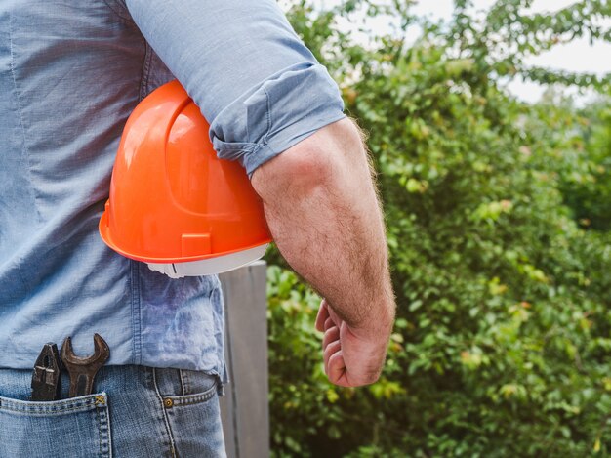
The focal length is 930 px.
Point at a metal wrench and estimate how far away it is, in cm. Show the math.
Position in the image: (84, 365)
Endpoints: (71, 396), (97, 334)
Size in pixels = √((97 - 71)² + (396 - 334)²) = 67 px
Actual size ≈ 7.4 cm
Depth = focal length · actual size / size in pixels = 930 · 7.4 / 67 = 102.7 cm
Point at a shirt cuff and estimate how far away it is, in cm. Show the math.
Position in the image: (276, 115)
Endpoints: (216, 150), (335, 82)
Size in pixels = √((335 - 216)² + (150 - 82)²) = 137 px
Actual size ≈ 13.4 cm
Depth = focal length · actual size / size in pixels = 930 · 13.4 / 137 = 91.0 cm
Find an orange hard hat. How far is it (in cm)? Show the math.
Position in the image: (180, 194)
Endpoints: (139, 104), (217, 272)
Size in pixels = √((217 - 139)² + (272 - 104)²) = 185 px
Actual size ≈ 20.2 cm
Depth = focal length · actual size / size in pixels = 930 · 20.2 / 185 = 101.5 cm
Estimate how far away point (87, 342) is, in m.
1.024
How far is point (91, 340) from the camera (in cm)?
102.5
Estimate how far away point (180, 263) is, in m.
1.023
